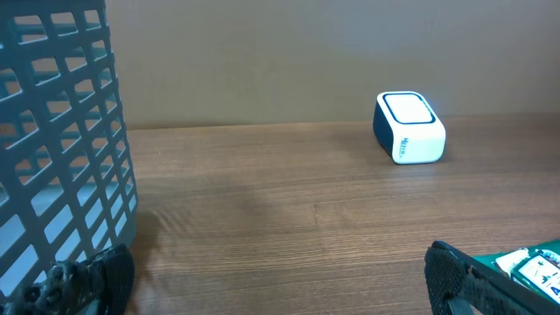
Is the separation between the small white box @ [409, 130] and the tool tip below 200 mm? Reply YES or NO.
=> NO
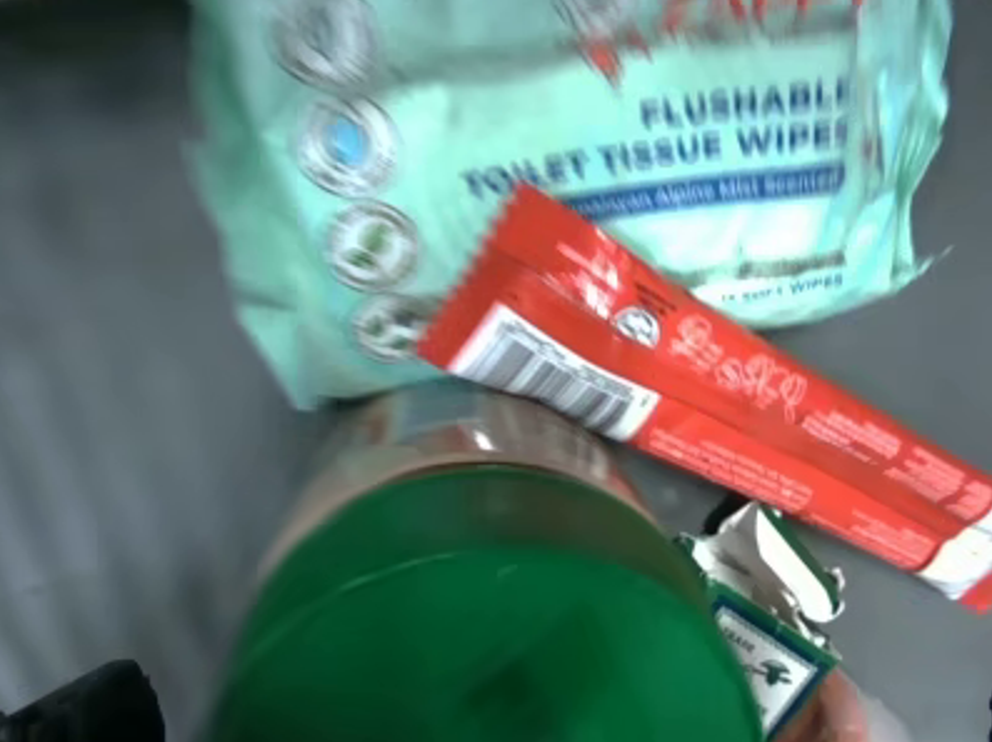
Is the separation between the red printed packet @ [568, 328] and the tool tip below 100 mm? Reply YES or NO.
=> YES
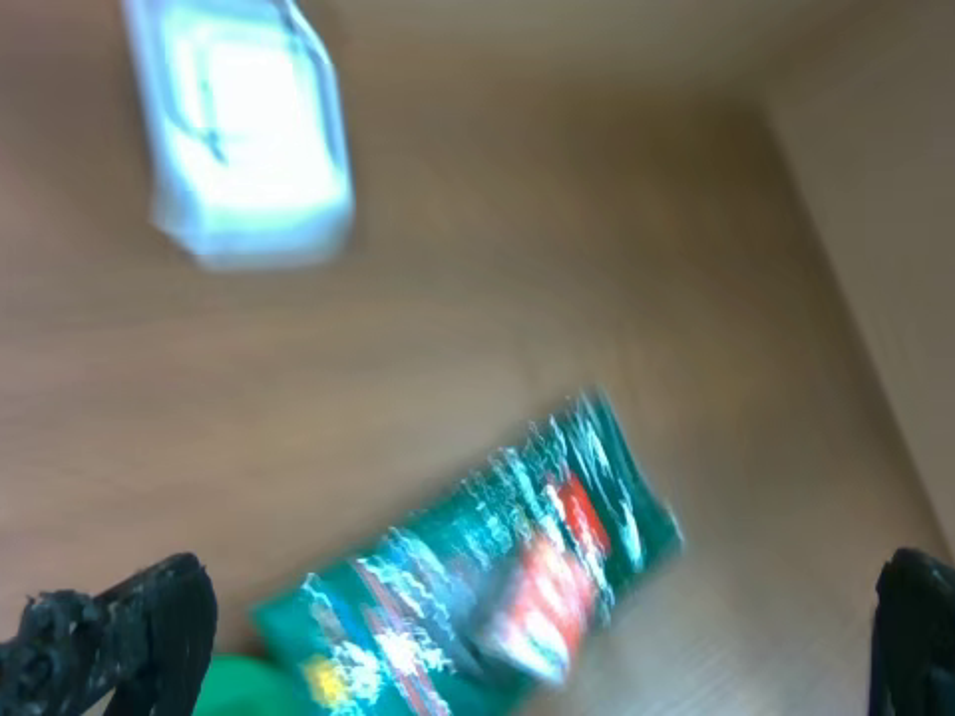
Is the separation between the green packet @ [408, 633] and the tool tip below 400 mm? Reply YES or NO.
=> YES
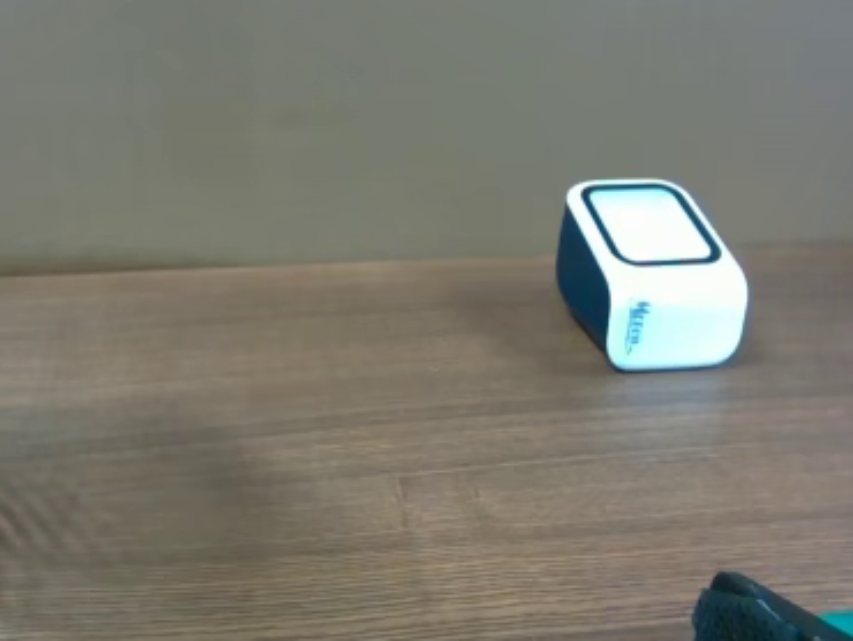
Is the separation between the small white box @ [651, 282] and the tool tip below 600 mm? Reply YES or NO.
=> YES
